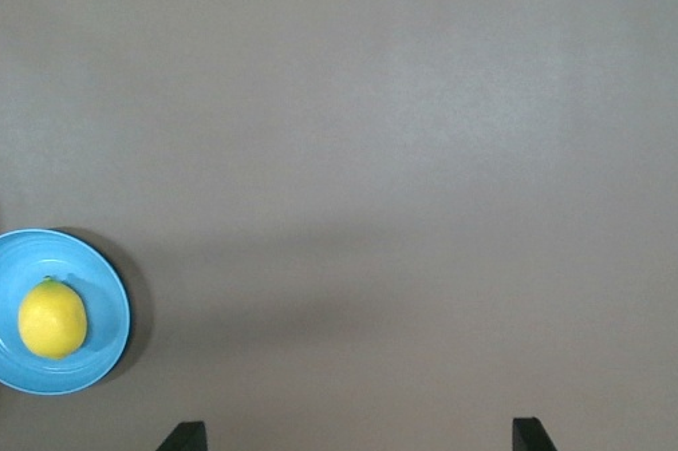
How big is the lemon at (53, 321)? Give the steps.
True size ≈ 7.7 cm
Edge pixels: (27, 295), (79, 347)
Apparent size = √((79 - 27)² + (347 - 295)²) = 74 px
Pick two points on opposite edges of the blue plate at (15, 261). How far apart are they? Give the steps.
True size ≈ 19.3 cm
Edge pixels: (46, 230), (46, 394)
Apparent size = 394 - 230 = 164 px
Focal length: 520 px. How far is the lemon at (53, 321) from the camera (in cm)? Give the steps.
Distance from the camera = focal length × true size / apparent size = 520 × 7.7 / 74 = 54.1 cm
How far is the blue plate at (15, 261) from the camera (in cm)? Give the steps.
Distance from the camera = focal length × true size / apparent size = 520 × 19.3 / 164 = 61.2 cm
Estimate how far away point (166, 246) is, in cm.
60.4
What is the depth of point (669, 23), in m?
0.58
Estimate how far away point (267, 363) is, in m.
0.63
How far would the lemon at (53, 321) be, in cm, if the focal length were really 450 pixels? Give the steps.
Distance from the camera = focal length × true size / apparent size = 450 × 7.7 / 74 = 46.8 cm
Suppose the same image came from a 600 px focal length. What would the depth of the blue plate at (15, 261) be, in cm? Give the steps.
Distance from the camera = focal length × true size / apparent size = 600 × 19.3 / 164 = 70.6 cm
